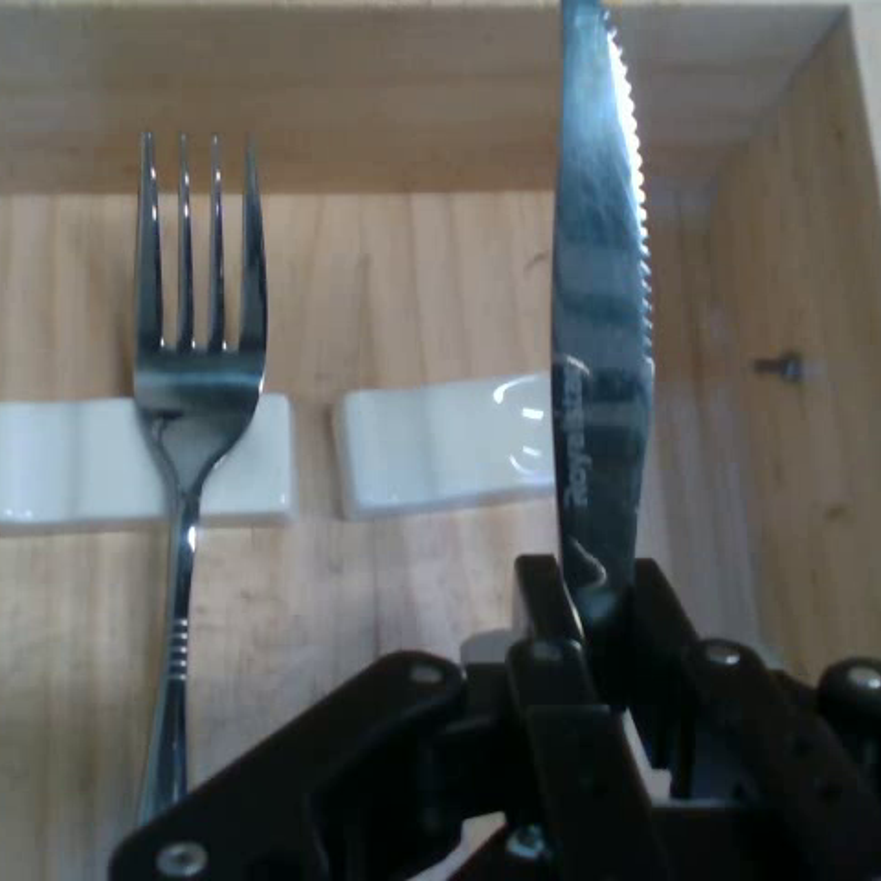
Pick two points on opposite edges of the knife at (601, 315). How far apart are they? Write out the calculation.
Real size: about 1.5 cm
Edge pixels: (551, 315), (650, 315)
Apparent size = 650 - 551 = 99 px
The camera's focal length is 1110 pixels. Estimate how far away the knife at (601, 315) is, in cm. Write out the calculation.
Distance = focal length * real size / apparent size = 1110 * 1.5 / 99 = 16.8 cm
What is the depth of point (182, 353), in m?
0.275
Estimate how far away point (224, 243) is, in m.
0.290
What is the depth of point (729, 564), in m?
0.300
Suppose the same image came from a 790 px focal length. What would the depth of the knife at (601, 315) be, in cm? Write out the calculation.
Distance = focal length * real size / apparent size = 790 * 1.5 / 99 = 12.0 cm
